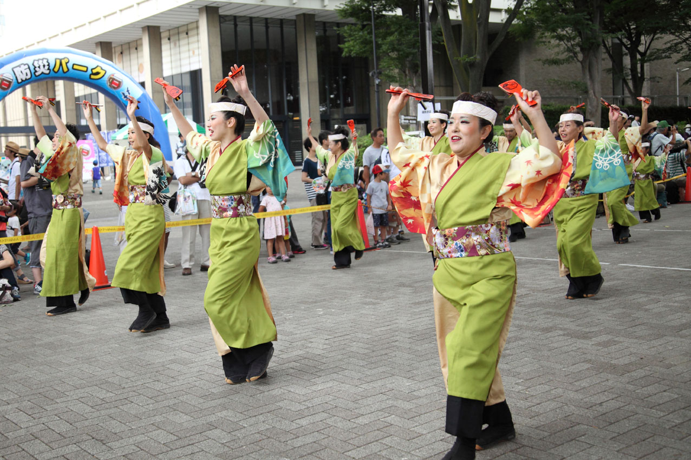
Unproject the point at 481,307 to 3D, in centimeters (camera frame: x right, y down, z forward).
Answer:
(66, 37, 333)

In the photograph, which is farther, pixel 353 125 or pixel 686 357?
pixel 353 125

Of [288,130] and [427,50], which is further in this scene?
[288,130]

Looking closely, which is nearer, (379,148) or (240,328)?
(240,328)

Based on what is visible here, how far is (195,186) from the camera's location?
411 inches

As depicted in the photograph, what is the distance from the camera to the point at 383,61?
28234 mm

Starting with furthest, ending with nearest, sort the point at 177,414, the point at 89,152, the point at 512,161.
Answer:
the point at 89,152
the point at 177,414
the point at 512,161

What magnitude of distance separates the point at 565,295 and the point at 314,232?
18.8 feet

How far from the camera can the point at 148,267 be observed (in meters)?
6.49

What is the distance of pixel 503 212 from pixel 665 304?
377 centimetres

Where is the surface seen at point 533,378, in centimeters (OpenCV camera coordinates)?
(125, 99, 458)

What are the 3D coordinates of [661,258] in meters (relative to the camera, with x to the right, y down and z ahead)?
(4.14, 0.38, 9.01)

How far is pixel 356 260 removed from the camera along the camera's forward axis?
10.5 metres

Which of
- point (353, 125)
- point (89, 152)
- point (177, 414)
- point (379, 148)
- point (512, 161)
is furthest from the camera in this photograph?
point (89, 152)

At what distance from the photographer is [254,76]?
34.9 meters

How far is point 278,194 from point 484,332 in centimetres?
221

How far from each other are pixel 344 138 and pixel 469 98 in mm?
6477

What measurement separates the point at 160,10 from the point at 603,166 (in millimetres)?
28270

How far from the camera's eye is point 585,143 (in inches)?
290

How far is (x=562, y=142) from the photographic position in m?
7.09

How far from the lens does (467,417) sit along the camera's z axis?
319 cm

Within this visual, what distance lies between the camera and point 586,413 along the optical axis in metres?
3.92

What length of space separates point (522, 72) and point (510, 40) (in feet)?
5.99
